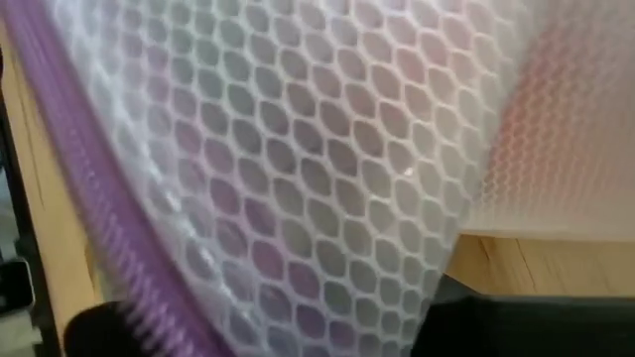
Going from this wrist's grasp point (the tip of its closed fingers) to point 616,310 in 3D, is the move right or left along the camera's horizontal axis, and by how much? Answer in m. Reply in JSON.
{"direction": "right", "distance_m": 0.023}

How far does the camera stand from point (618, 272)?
14.9 centimetres

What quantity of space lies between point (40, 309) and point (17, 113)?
171 mm

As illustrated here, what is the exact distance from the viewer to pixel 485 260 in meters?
0.17

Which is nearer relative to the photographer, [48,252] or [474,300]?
[474,300]

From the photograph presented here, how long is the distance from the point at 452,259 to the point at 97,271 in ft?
0.86

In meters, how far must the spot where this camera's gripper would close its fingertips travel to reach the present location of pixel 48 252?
0.29

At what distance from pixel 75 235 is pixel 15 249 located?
0.190 feet

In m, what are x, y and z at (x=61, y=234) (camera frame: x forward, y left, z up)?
(0.266, 0.215, -0.046)

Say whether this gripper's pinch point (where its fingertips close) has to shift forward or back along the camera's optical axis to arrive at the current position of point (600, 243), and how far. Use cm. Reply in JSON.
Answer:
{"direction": "forward", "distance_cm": 4.2}

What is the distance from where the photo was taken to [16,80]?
0.28m

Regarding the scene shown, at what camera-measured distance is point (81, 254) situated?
25.9cm

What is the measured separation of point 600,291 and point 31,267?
0.39 meters

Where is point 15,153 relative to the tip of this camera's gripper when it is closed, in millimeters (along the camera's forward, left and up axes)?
(174, 279, 42)

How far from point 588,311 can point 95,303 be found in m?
0.31

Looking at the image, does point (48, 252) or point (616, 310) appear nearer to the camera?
point (616, 310)

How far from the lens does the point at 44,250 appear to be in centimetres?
27.2

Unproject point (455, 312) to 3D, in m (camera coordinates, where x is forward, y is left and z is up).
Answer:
(0.041, -0.018, -0.017)

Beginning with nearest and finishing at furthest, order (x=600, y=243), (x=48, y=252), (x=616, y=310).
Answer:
(x=616, y=310) < (x=600, y=243) < (x=48, y=252)

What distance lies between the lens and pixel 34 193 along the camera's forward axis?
276 mm

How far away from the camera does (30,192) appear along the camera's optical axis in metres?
0.28

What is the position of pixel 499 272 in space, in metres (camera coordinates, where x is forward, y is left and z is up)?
(0.165, -0.094, -0.048)

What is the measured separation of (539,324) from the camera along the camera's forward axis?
36 millimetres

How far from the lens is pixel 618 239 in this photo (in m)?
0.15

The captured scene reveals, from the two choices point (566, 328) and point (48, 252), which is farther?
point (48, 252)

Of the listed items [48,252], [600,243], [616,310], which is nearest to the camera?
[616,310]

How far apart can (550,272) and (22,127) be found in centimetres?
40.4
